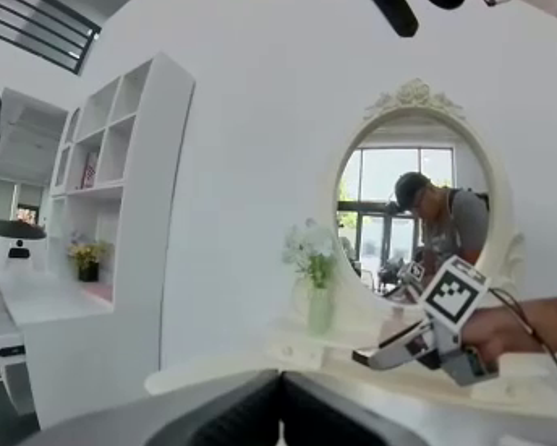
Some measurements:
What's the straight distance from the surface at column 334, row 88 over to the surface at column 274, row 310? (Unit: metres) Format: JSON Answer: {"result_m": 0.828}
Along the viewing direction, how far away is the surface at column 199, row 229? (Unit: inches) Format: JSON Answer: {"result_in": 40.0}
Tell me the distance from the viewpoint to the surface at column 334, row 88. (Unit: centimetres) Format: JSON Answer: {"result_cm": 84.2}
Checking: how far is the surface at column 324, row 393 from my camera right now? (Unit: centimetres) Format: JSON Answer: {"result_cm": 7.7}
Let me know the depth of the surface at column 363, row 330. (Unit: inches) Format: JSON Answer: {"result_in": 25.4}
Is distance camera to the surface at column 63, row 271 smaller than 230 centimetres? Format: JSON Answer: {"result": true}
